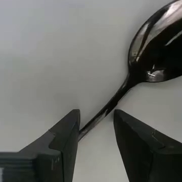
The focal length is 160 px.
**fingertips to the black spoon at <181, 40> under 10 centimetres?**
Yes.

